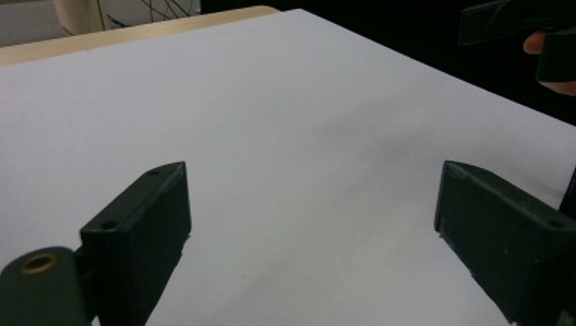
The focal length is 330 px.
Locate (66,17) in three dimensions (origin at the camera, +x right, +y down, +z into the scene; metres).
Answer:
(-1.236, -0.814, 1.789)

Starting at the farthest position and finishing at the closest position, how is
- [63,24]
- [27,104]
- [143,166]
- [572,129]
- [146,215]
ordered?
1. [63,24]
2. [572,129]
3. [27,104]
4. [143,166]
5. [146,215]

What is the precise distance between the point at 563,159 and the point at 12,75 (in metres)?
0.619

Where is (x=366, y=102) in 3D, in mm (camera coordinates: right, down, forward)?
(99, -75, 406)

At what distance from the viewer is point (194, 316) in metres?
0.192

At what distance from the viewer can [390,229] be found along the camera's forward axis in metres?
0.263

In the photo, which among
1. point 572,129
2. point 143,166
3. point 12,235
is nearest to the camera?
point 12,235

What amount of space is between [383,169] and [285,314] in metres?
0.173

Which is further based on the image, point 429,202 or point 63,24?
point 63,24

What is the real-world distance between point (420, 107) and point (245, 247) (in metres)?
0.307

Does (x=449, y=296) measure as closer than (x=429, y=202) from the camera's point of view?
Yes

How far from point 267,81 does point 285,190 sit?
0.184 meters

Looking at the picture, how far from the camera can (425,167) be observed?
328 millimetres

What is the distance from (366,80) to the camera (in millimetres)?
453

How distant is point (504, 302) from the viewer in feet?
0.219

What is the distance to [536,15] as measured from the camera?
0.690ft

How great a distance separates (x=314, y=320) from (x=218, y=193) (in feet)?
0.395

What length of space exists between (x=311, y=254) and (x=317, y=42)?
0.395m

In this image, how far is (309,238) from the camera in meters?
0.245

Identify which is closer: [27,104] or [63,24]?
[27,104]

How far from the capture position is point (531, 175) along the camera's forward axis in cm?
34.6

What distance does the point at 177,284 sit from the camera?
20.4cm

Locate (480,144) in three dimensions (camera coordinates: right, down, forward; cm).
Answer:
(22.4, -2.1, 37.6)
